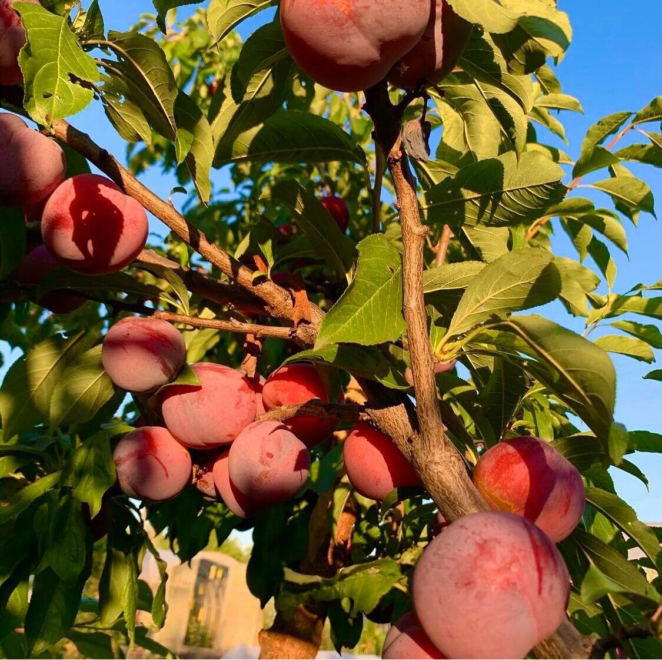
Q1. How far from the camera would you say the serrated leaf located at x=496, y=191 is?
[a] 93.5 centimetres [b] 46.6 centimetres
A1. [b] 46.6 centimetres

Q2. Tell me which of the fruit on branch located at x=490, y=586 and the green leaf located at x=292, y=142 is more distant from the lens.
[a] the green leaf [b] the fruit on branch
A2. [a] the green leaf

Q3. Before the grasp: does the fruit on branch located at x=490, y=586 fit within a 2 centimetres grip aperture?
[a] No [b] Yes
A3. [a] No

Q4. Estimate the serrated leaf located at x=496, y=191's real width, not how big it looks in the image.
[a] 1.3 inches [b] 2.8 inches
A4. [a] 1.3 inches

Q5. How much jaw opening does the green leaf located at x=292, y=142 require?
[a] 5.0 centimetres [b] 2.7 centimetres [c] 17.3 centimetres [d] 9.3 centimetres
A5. [b] 2.7 centimetres

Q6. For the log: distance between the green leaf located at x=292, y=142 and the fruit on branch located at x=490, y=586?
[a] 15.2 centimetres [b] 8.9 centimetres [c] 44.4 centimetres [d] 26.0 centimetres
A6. [d] 26.0 centimetres

